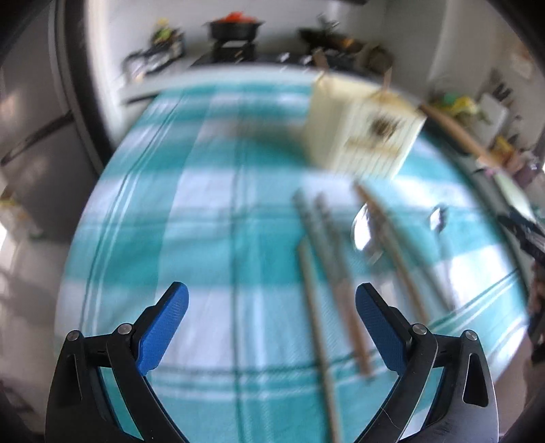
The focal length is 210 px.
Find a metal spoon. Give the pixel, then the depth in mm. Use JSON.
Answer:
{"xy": [369, 232], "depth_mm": 239}

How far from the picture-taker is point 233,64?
561 mm

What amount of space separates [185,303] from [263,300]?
0.103 m

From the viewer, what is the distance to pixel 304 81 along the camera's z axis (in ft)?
1.868

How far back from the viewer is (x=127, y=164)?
29.8cm

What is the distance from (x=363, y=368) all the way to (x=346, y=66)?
1046 mm

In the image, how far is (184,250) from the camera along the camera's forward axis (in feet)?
0.710

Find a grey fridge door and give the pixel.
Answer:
[30, 112]

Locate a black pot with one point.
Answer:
(235,29)

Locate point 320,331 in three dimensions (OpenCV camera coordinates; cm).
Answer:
(4.7, 10.1, 17.8)

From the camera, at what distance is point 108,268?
19.0cm

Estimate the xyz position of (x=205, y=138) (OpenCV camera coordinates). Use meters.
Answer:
(-0.121, -0.160, 0.350)

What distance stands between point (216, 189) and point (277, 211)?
0.088 meters

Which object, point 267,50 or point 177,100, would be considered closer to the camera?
point 177,100

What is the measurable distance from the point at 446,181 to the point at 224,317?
1.741 feet

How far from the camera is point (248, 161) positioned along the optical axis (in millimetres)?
316

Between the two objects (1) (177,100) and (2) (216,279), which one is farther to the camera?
(1) (177,100)

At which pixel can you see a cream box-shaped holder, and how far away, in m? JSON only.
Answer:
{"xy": [360, 125], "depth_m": 0.239}

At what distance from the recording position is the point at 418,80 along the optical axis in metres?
0.647

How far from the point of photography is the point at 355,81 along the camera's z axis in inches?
22.67

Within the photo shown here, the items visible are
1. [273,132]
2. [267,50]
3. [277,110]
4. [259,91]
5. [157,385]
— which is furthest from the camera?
[267,50]
